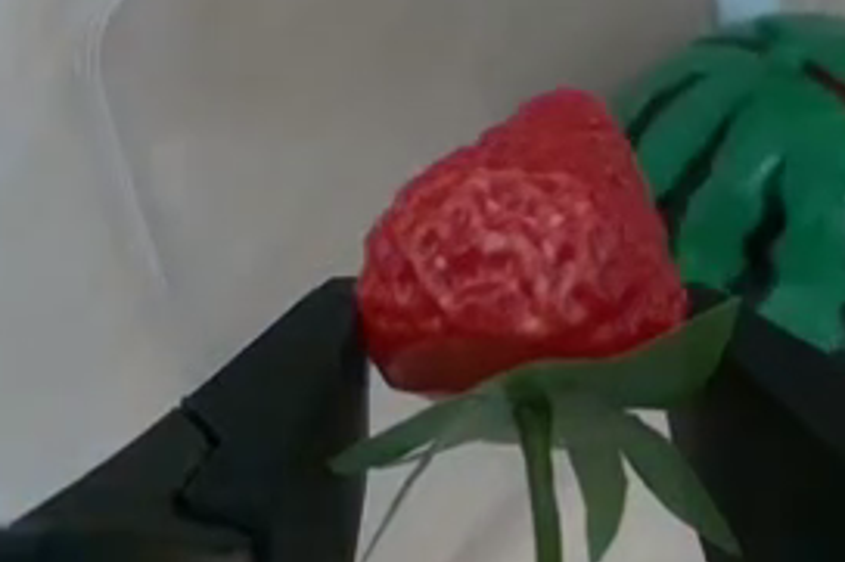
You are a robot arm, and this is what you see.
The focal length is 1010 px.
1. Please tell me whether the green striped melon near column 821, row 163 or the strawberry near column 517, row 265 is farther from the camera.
green striped melon
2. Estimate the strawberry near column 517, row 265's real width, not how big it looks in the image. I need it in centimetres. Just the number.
3.0
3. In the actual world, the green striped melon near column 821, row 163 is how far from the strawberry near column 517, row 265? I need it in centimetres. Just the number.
6.3
